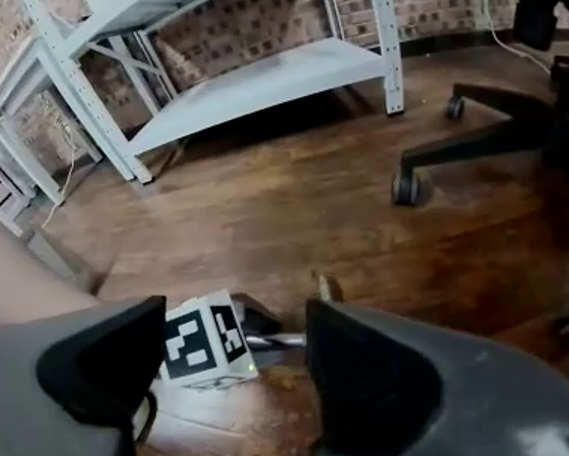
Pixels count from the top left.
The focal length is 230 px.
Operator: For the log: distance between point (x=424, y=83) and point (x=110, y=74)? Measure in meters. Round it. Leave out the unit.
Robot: 1.60
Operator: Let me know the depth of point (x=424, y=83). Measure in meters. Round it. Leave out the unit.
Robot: 0.70
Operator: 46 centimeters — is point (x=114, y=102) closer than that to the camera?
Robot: no
